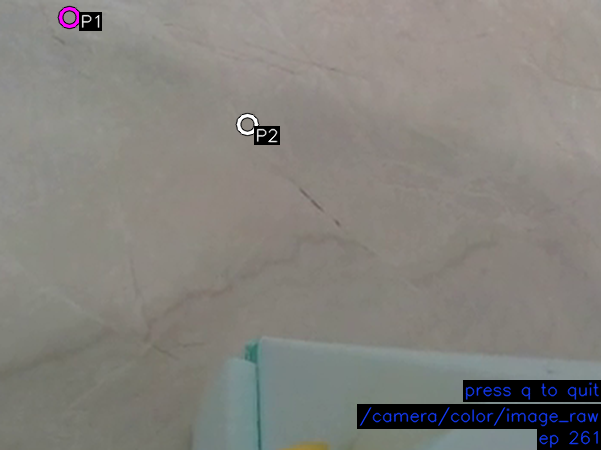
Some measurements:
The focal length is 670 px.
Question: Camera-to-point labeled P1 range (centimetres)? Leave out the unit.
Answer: 21.8

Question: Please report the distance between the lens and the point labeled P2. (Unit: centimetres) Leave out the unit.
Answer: 22.3

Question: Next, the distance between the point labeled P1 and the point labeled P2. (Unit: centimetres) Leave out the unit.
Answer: 6.4

